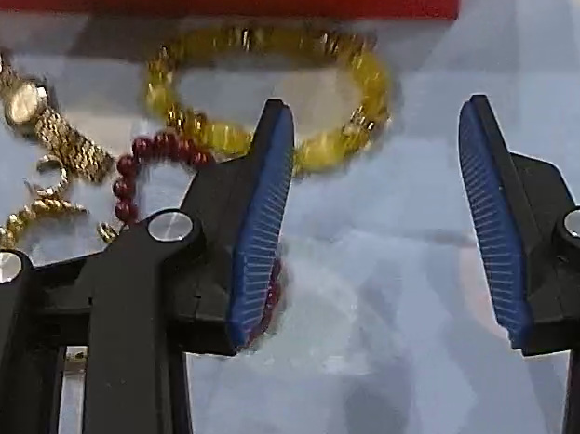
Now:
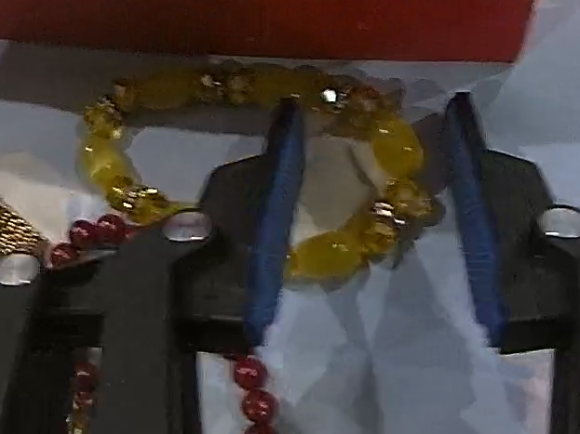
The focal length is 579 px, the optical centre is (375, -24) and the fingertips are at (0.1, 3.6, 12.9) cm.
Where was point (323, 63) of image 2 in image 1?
[318, 20]
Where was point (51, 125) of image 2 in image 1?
[116, 73]
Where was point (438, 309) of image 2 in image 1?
[402, 192]
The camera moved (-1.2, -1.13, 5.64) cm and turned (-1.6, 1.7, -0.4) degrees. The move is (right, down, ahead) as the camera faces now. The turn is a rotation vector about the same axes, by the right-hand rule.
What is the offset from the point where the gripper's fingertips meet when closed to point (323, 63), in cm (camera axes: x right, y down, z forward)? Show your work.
Same point in image 1: (318, 20)
Lens distortion: small
With the camera's turn undone = (318, 20) rotated by (1.6, -1.7, 0.4) degrees = (300, 3)
Shift in y = 3 - 63 = -60 px
Pixels from centre = 3 - (-24) = 27 px
Depth = (focal length · move down - pixels from centre · move ahead) / shift = (579 · (-1.13) - 27 · 5.64) / (-60) = (-654.27 - 152.28) / (-60) = -806.55 / (-60) = 13.4 cm
Right of the camera = (x - centre x) · depth / focal length = (323 - 375) · 13.4 / 579 = -1.2 cm
Down from the camera = (y - centre y) · depth / focal length = (63 - (-24)) · 13.4 / 579 = 2.0 cm
From the fingertips = (right, down, depth) - fingertips = (-1.2, 2.0, 13.4) - (0.1, 3.6, 12.9) = (-1.3, -1.6, 0.5) cm
Would closing now pinch that exact spot? maybe
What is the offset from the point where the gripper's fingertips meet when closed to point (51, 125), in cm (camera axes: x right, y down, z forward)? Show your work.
Same point in image 1: (116, 73)
Lens distortion: too large to triangulate
Depth by eye ≈ 13.6 cm
Right of the camera ≈ -8.8 cm
Down from the camera ≈ 4.1 cm
From the fingertips = (right, down, depth) - fingertips = (-8.8, 4.1, 13.6) - (0.1, 3.6, 12.9) = (-8.9, 0.5, 0.7) cm
Would closing now pinch that exact spot? no
